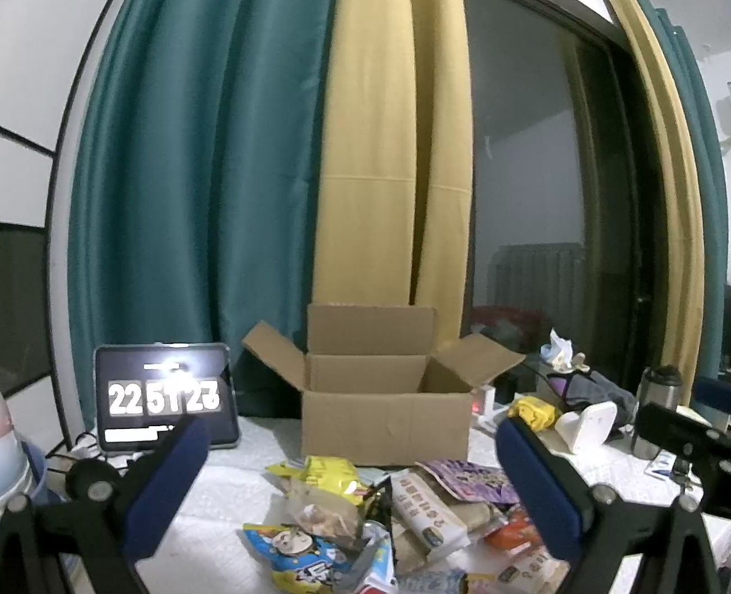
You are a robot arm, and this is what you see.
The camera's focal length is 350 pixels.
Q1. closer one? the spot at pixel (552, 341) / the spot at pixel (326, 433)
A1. the spot at pixel (326, 433)

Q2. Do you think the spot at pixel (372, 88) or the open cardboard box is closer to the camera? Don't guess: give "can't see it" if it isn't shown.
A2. the open cardboard box

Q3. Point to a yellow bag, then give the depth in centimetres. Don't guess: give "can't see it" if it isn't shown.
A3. (323, 473), 37.5 cm

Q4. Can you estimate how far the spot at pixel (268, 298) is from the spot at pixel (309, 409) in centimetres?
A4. 27.6 cm

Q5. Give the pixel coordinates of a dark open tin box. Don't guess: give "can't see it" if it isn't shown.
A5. can't see it

